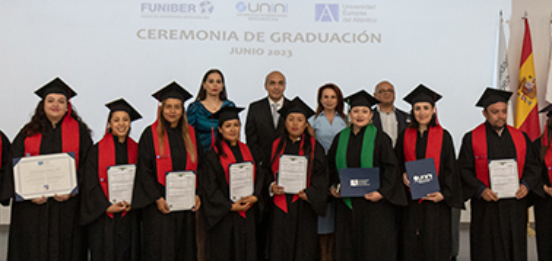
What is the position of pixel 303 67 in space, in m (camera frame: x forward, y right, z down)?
(6.81, 0.29, -0.67)

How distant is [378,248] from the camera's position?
4633 mm

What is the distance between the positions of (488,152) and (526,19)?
9.44 feet

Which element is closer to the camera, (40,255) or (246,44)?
(40,255)

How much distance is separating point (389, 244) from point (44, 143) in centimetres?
253

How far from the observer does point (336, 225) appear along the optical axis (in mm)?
4724

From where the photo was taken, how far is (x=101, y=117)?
6737 mm

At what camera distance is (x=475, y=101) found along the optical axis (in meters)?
6.88

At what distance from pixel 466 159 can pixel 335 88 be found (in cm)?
114

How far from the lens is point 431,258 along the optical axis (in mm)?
4586

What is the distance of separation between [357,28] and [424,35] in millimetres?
740

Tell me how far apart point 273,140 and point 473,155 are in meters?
1.49

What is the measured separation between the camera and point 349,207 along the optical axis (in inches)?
184

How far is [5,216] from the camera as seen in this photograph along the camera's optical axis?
6814mm

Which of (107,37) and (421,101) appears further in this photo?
(107,37)

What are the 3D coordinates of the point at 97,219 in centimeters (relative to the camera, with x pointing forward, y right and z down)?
(451, -124, 62)

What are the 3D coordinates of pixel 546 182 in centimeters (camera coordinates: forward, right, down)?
(474, 203, 39)

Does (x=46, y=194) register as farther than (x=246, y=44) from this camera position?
No

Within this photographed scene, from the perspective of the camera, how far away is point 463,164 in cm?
473

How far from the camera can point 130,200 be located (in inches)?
178

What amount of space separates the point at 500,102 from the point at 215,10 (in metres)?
3.27
